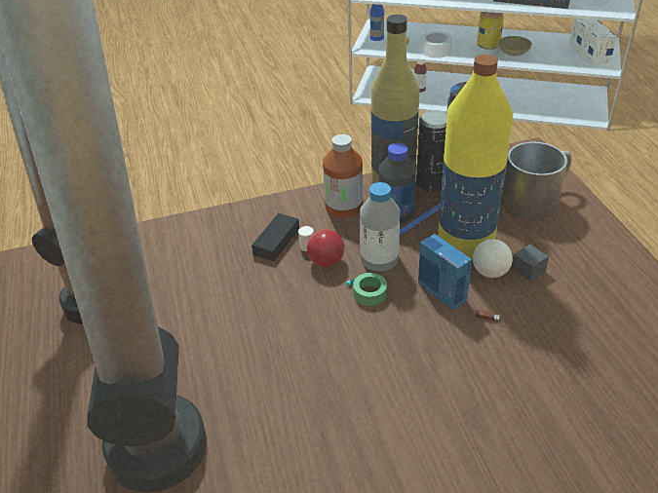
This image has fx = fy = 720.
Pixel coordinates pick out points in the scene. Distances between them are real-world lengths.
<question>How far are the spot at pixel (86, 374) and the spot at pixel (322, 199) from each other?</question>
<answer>~47.8 centimeters</answer>
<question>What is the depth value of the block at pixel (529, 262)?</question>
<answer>~104.8 centimeters</answer>
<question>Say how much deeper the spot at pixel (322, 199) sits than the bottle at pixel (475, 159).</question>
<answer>~24.8 centimeters</answer>
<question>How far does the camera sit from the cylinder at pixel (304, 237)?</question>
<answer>~110.9 centimeters</answer>
